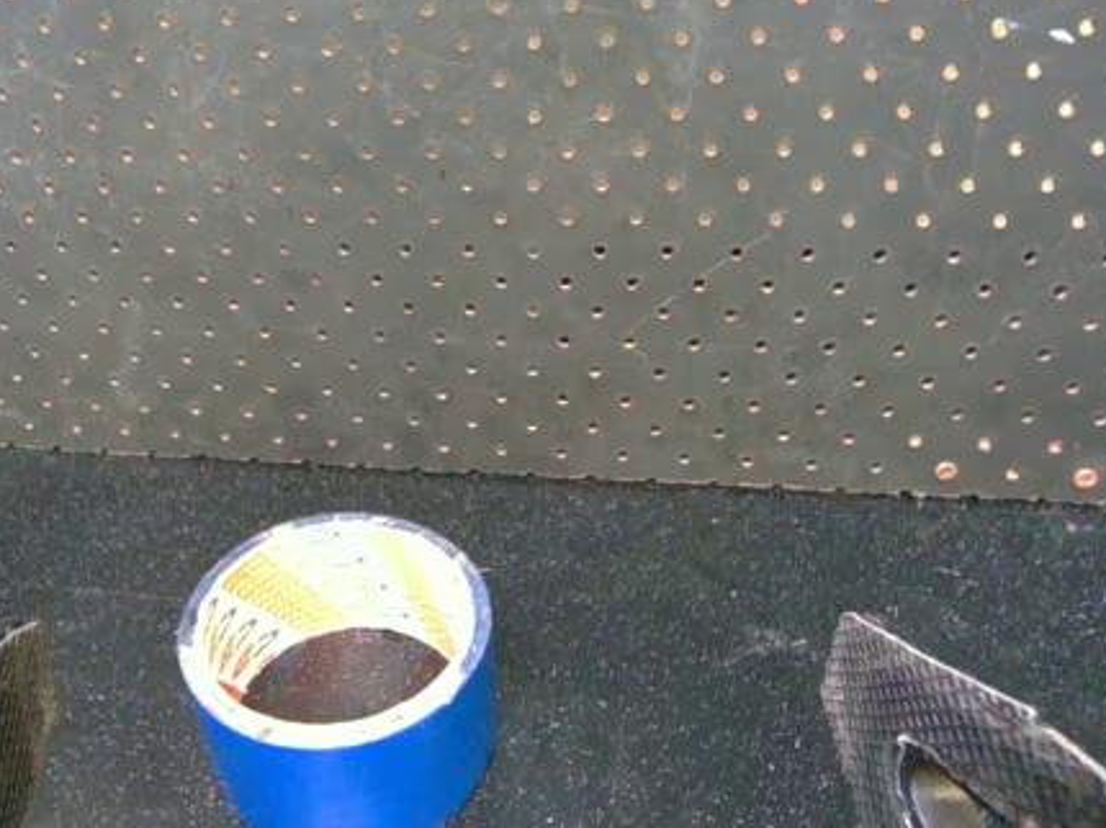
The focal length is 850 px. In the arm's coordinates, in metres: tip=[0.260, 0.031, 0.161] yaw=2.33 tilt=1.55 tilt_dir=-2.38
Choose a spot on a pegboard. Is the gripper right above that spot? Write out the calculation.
Pegboard: at (739, 194)
Where the gripper would land: below the image
Gap right in the image: about 0.104 m
Gap up in the image: about 0.233 m
Image right, in the arm's axes = (cos(yaw), sin(yaw)) = (cos(2.33), sin(2.33)) = (-0.688, 0.725)
Image up, in the arm's axes = (-sin(yaw), cos(yaw)) = (-0.725, -0.688)
Move = gap right * image right + gap up * image up = 0.104 * (-0.688, 0.725) + 0.233 * (-0.725, -0.688) = (-0.240, -0.085) m
Goal = tip + move = (0.260, 0.031) + (-0.240, -0.085) = (0.020, -0.054) m
Distance to move = sqrt((-0.240)^2 + (-0.085)^2) = 0.255 m
Lined up (within 0.02 m)? 0.255 >= 0.02, so no
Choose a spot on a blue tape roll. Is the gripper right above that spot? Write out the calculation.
Blue tape roll: at (384, 772)
Where the gripper would land: below the image
Gap right in the image: about -0.022 m
Gap up in the image: about 0.065 m
Image right, in the arm's axes = (cos(yaw), sin(yaw)) = (cos(2.33), sin(2.33)) = (-0.688, 0.725)
Image up, in the arm's axes = (-sin(yaw), cos(yaw)) = (-0.725, -0.688)
Move = gap right * image right + gap up * image up = -0.022 * (-0.688, 0.725) + 0.065 * (-0.725, -0.688) = (-0.032, -0.061) m
Goal = tip + move = (0.260, 0.031) + (-0.032, -0.061) = (0.228, -0.030) m
Distance to move = sqrt((-0.032)^2 + (-0.061)^2) = 0.069 m
Lined up (within 0.02 m)? 0.069 >= 0.02, so no
